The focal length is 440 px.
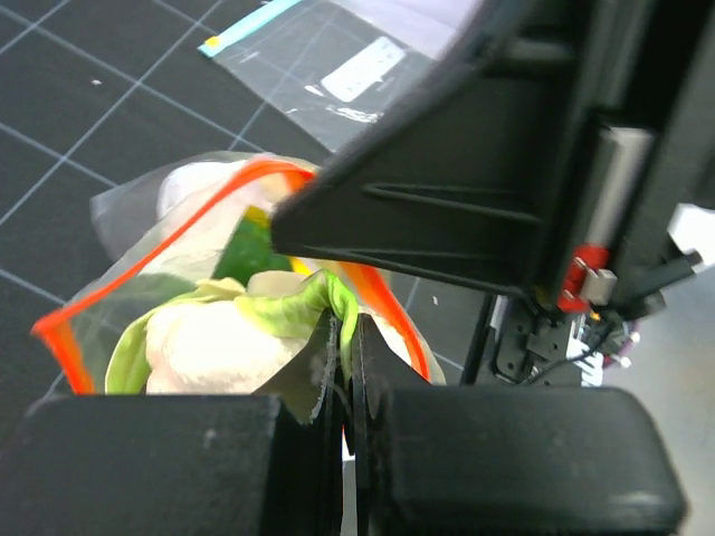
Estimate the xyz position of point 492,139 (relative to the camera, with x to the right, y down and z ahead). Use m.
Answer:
(0.034, -0.033, 0.110)

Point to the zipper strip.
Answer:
[251, 175]

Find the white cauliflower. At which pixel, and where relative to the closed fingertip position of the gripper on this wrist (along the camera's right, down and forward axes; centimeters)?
(211, 346), offset (-4.6, 0.7, -0.3)

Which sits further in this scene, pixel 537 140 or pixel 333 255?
pixel 333 255

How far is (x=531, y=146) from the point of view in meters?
0.11

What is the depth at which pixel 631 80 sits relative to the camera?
93mm

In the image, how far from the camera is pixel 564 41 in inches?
3.72

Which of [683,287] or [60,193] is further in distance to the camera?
[683,287]

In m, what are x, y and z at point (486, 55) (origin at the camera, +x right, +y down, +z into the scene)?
(0.029, -0.048, 0.098)

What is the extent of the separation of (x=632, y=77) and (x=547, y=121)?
1.8cm

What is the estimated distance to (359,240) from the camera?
0.13m

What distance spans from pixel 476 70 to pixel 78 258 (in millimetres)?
349

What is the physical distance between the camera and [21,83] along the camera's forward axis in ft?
1.26

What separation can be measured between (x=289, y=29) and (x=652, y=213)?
497 millimetres

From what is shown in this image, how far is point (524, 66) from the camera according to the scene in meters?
0.10

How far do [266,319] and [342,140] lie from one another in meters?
0.34

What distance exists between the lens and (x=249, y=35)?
0.47 meters

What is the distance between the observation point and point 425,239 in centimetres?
12.8
